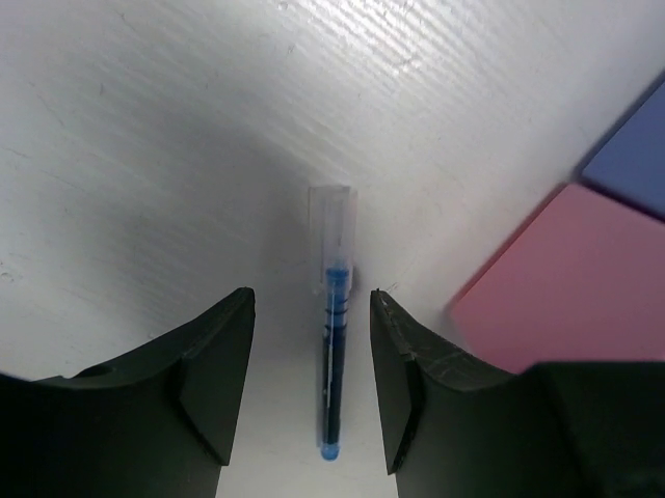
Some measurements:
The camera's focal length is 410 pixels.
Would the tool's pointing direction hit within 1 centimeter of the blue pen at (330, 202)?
No.
